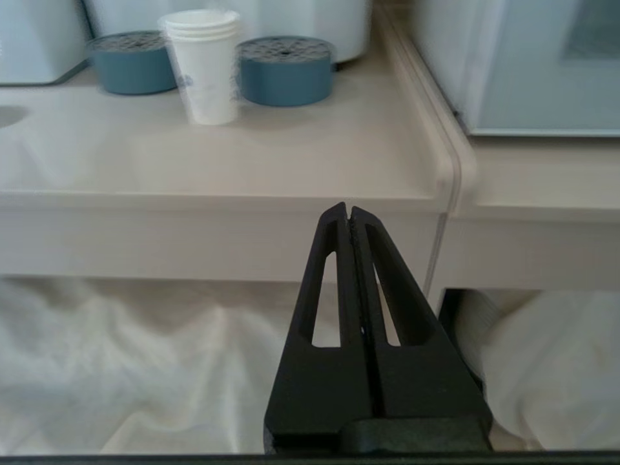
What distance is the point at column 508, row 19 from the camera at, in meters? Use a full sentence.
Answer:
Looking through the camera, the point at column 508, row 19 is about 0.34 meters away.
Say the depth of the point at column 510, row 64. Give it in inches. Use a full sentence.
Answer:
The point at column 510, row 64 appears at a camera distance of 14 inches.
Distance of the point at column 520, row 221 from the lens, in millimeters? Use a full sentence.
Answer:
The range from the camera to the point at column 520, row 221 is 341 millimeters.
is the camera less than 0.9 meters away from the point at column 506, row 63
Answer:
yes
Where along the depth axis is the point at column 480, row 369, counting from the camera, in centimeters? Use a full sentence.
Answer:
Along the camera's viewing axis, the point at column 480, row 369 is 65 centimeters out.
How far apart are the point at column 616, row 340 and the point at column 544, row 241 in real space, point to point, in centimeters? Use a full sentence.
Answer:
In the real scene, the point at column 616, row 340 and the point at column 544, row 241 are separated by 35 centimeters, point to point.
